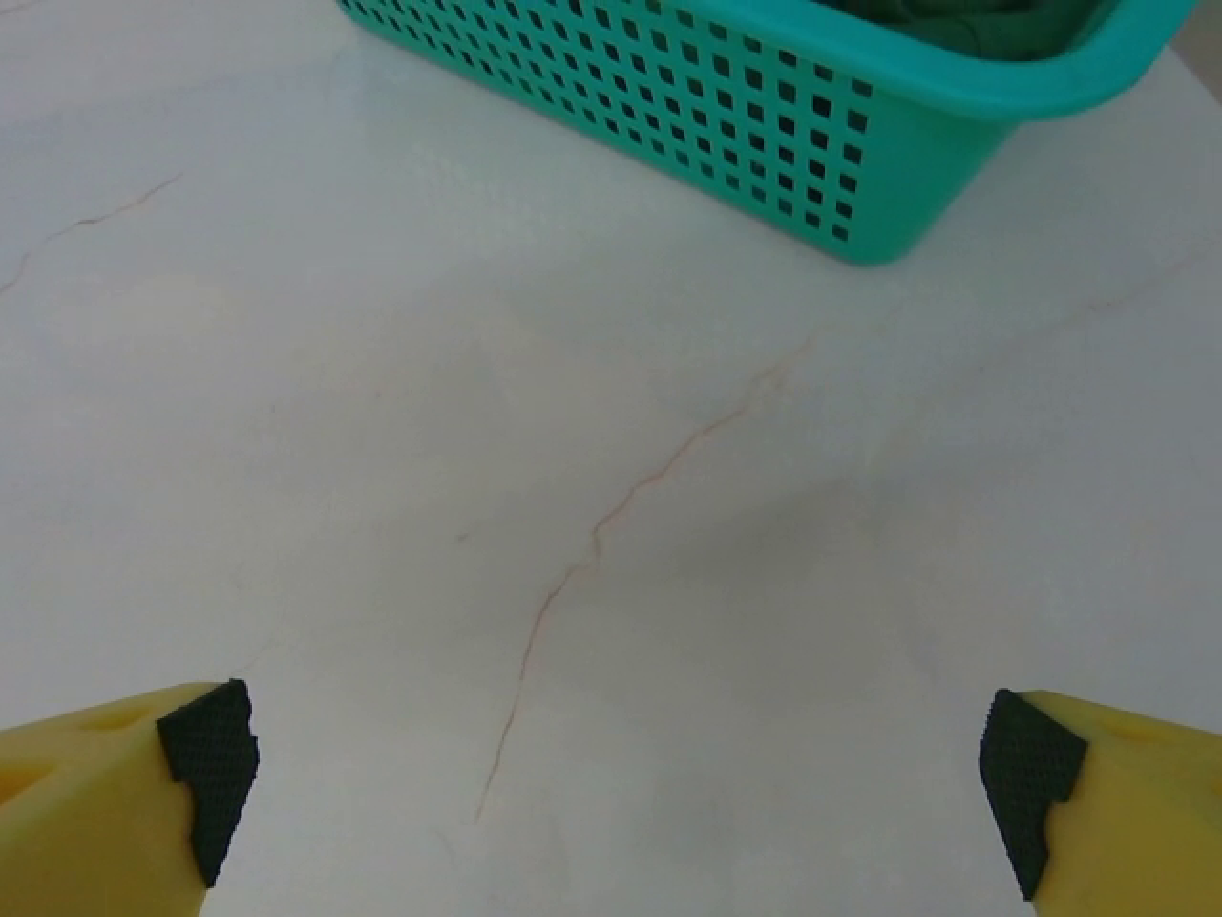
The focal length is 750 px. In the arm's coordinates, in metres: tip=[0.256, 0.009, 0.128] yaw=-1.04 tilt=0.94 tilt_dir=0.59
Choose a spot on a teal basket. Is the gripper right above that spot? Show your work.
Teal basket: pixel (842, 128)
Going straight down, the gripper lands at: (645, 784)
Gap right in the image ≈ 0.056 m
Gap up in the image ≈ 0.157 m
Image right, in the arm's axes = (cos(yaw), sin(yaw)) = (cos(-1.04), sin(-1.04)) = (0.506, -0.862)
Image up, in the arm's axes = (-sin(yaw), cos(yaw)) = (0.862, 0.506)
Move = gap right × image right + gap up × image up = 0.056 × (0.506, -0.862) + 0.157 × (0.862, 0.506) = (0.164, 0.031) m
Target = tip + move = (0.256, 0.009) + (0.164, 0.031) = (0.420, 0.040) m
Length of the move = √(0.164² + 0.031²) = 0.167 m
Lined up (within 0.02 m)? 0.167 ≥ 0.02, so no
